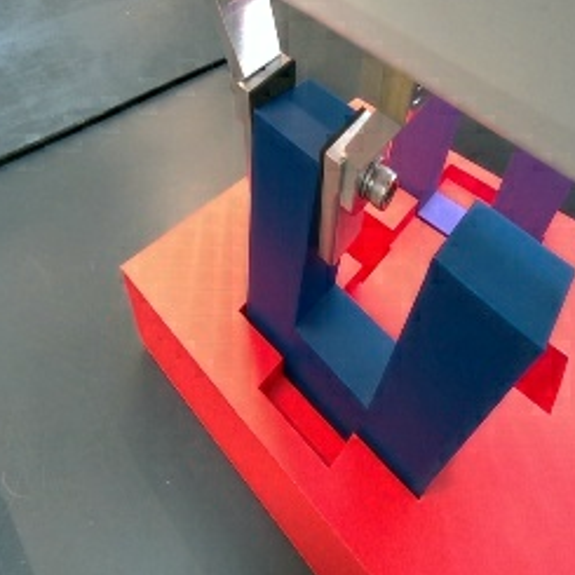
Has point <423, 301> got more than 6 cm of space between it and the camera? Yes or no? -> yes
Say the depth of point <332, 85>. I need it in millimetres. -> 424
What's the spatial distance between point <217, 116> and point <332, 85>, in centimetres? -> 13.6
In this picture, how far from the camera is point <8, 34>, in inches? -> 13.2
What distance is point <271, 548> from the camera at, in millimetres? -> 181
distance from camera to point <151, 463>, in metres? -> 0.199
